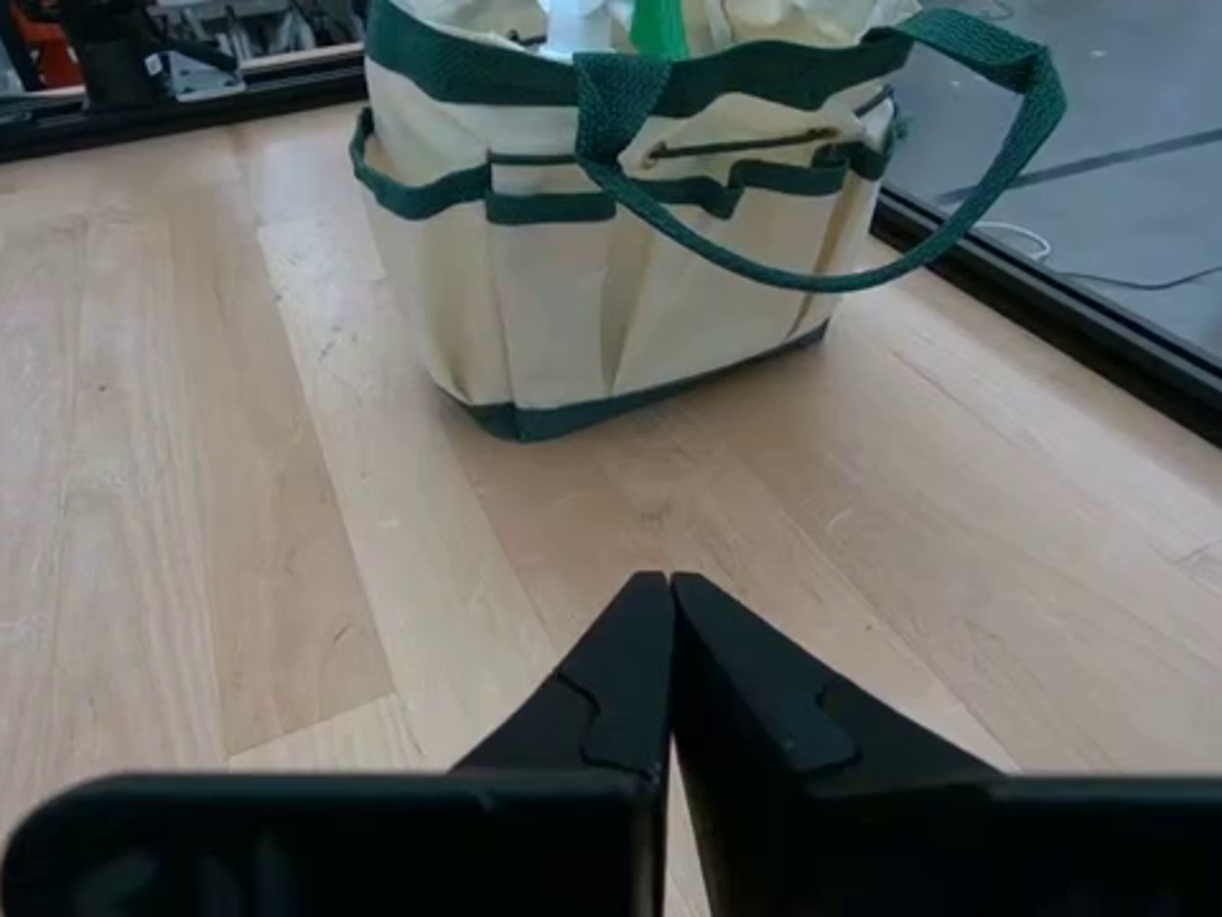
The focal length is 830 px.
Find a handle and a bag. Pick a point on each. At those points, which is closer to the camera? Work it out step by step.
Handle: at (619, 80), depth ~ 21.0 cm
Bag: at (614, 250), depth ~ 26.8 cm
Compare the depths: 21.0 < 26.8
Closer: handle
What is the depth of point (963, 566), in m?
0.261
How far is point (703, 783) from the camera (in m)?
0.083
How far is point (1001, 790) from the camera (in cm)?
3.4
